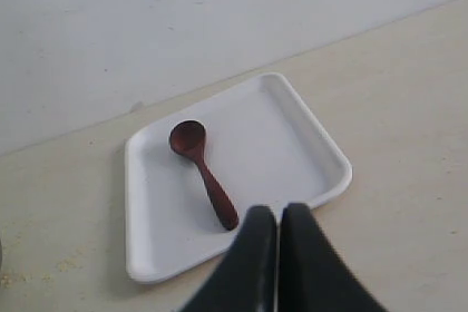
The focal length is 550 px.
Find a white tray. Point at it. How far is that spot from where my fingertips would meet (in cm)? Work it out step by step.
Where the fingertips would meet: at (278, 242), depth ≈ 12.0 cm
White tray: at (272, 154), depth ≈ 51.8 cm
Ahead = object depth - fingertip depth = 51.8 - 12.0 = 39.8 cm
Right of the fingertips ≈ -0.8 cm
Down from the fingertips ≈ 2.2 cm
Straight-line distance = √(ahead² + right² + down²) = √(39.8² + (-0.8)² + 2.2²) = 39.9 cm
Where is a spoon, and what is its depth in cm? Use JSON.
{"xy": [187, 137], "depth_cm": 57.2}
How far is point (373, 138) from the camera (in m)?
0.49
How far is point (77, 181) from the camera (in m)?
0.60
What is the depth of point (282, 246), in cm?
9.6
